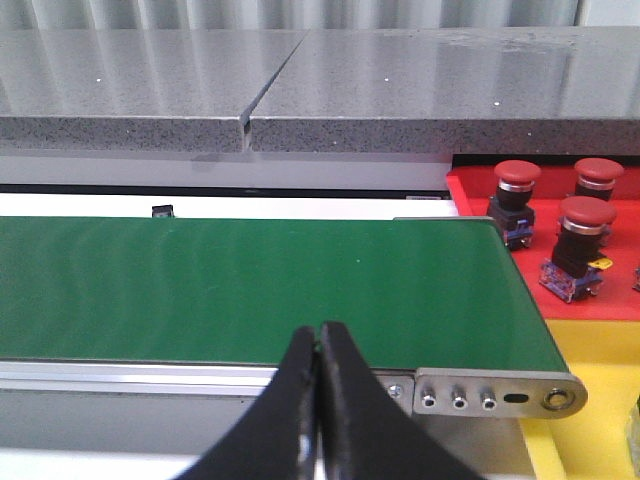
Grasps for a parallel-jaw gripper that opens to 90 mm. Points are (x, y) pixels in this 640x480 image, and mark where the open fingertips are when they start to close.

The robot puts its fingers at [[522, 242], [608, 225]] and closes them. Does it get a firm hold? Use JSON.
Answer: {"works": true}

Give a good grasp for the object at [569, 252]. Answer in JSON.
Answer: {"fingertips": [[536, 233], [623, 252]]}

